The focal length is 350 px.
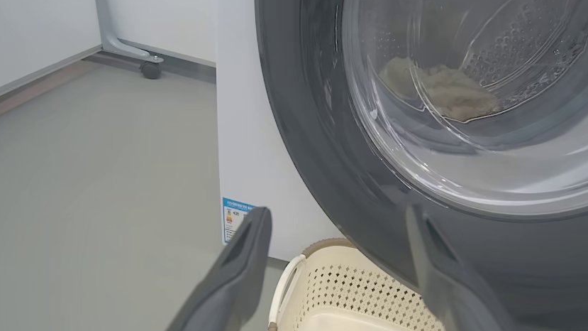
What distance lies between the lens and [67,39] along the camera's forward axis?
0.857 m

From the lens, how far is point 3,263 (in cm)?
52.1

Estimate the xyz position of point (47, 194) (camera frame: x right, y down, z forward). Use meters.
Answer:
(-0.412, 0.049, 0.629)

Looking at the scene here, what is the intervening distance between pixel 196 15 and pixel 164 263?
1.888 ft

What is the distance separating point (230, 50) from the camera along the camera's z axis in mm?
358

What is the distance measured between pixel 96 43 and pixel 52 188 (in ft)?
1.520

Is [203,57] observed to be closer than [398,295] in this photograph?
No

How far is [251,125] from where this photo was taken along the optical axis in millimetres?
409

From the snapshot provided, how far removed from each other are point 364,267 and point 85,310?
1.217 feet

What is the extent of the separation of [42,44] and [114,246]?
1.768ft

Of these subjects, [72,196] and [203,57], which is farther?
[203,57]

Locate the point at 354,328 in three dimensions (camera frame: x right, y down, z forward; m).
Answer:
(0.087, 0.231, 0.496)

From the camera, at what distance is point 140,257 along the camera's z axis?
56.0 cm

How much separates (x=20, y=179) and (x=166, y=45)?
1.462ft

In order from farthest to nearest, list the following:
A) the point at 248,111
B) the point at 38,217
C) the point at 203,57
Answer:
the point at 203,57 > the point at 38,217 > the point at 248,111

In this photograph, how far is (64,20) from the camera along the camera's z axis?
829 millimetres

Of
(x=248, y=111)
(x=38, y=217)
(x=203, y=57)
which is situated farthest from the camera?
(x=203, y=57)

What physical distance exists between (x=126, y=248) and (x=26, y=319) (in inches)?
5.65

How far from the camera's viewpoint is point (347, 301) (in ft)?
1.654

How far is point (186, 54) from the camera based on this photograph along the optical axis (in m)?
0.911

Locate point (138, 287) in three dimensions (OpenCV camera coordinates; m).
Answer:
(-0.217, 0.172, 0.522)

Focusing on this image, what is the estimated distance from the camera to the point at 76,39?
876 millimetres

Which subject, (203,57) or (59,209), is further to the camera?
(203,57)
